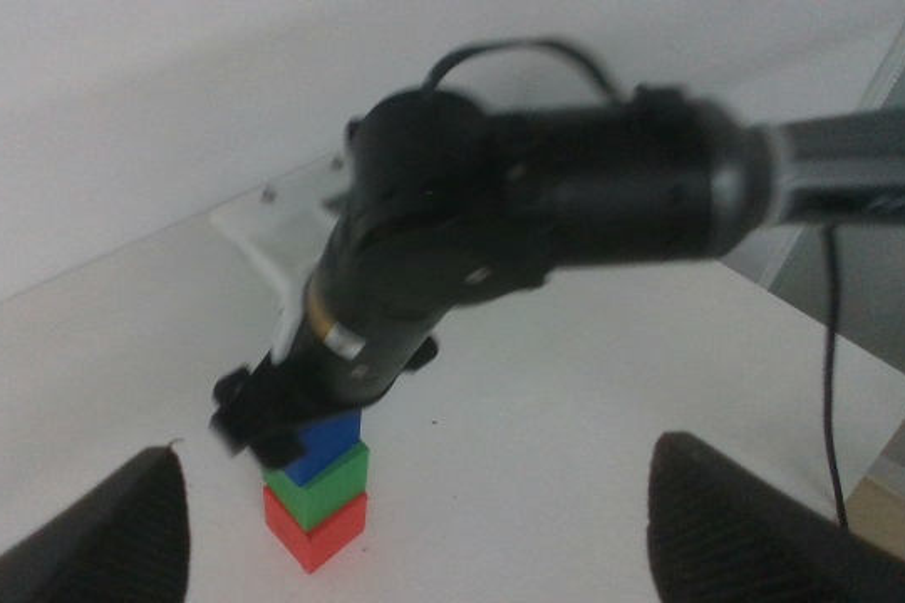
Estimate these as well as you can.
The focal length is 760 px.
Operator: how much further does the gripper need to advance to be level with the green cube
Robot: 0.287 m.
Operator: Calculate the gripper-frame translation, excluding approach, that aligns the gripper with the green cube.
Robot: 0.050 m to the left, 0.205 m down.
